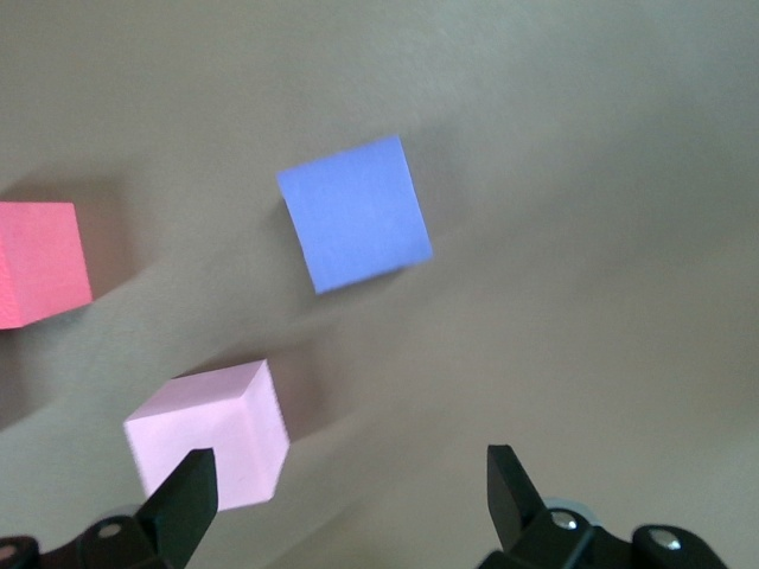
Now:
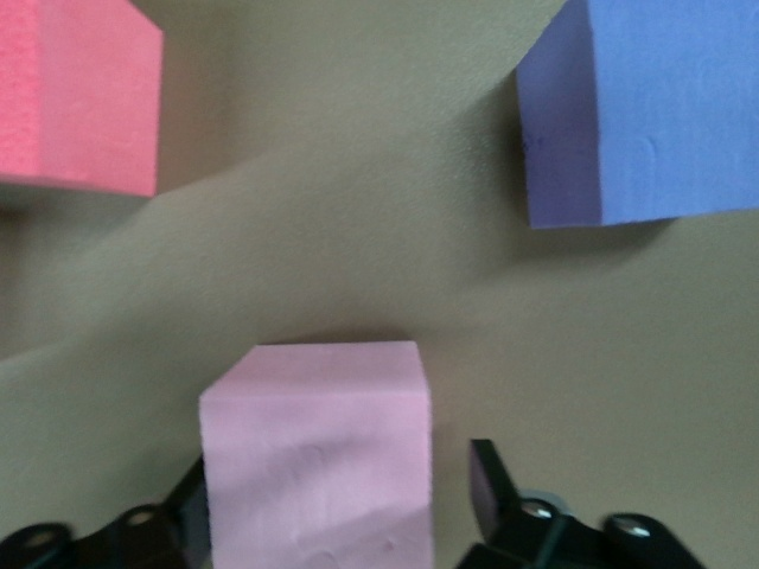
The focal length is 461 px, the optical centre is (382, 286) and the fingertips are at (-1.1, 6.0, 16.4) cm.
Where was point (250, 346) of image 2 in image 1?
[165, 381]
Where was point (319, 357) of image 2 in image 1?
[203, 381]
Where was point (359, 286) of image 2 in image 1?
[227, 331]
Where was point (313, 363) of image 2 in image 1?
[198, 386]
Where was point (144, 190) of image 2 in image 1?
[84, 301]
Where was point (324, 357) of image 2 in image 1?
[206, 381]
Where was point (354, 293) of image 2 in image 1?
[225, 336]
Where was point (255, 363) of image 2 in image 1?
[164, 393]
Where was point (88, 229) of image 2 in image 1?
[56, 329]
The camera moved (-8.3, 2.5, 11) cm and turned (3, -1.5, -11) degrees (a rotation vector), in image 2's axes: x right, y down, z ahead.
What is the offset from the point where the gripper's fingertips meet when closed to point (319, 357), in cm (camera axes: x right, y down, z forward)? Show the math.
In image 1: (203, 381)
Lens distortion: small
Without the rotation = (203, 381) rotated by (-3, 1.5, 11) degrees = (198, 370)
Parallax in x = 198 - 319 = -121 px
Pixels from centre = 198 - 382 = -184 px
Depth = (focal length * move right - pixels from centre * move ahead) / parallax = (461 * (-8.3) - (-184) * 11) / (-121) = (-3826.3 - (-2024)) / (-121) = -1802.3 / (-121) = 14.9 cm
Right of the camera = (x - centre x) * depth / focal length = (319 - 382) * 14.9 / 461 = -2.0 cm
Down from the camera = (y - centre y) * depth / focal length = (357 - 286) * 14.9 / 461 = 2.3 cm
Offset = (right, down, depth) - fingertips = (-2.0, 2.3, 14.9) - (-1.1, 6.0, 16.4) = (-0.9, -3.7, -1.5) cm
If I closed now, would that point be between the fingertips? no
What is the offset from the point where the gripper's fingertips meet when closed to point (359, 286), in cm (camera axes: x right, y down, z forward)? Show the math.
In image 1: (227, 331)
Lens distortion: small
Without the rotation = (227, 331) rotated by (-3, 1.5, 11) degrees = (232, 326)
Parallax in x = 232 - 359 = -127 px
Pixels from centre = 232 - 382 = -150 px
Depth = (focal length * move right - pixels from centre * move ahead) / parallax = (461 * (-8.3) - (-150) * 11) / (-127) = (-3826.3 - (-1650)) / (-127) = -2176.3 / (-127) = 17.1 cm
Right of the camera = (x - centre x) * depth / focal length = (359 - 382) * 17.1 / 461 = -0.9 cm
Down from the camera = (y - centre y) * depth / focal length = (286 - 286) * 17.1 / 461 = 0.0 cm
Offset = (right, down, depth) - fingertips = (-0.9, 0.0, 17.1) - (-1.1, 6.0, 16.4) = (0.2, -6.0, 0.7) cm
If I closed now, would that point be between the fingertips? no
